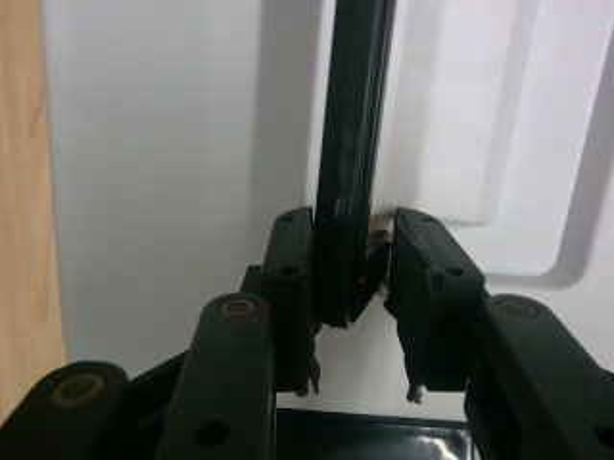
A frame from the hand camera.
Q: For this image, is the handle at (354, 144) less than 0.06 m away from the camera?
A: No.
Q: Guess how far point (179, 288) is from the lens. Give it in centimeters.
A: 12.0
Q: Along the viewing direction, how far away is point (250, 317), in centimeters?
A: 6.7
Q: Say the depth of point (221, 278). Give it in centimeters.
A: 11.8
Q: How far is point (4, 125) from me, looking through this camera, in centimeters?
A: 24.4
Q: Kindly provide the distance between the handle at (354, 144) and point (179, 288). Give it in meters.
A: 0.067
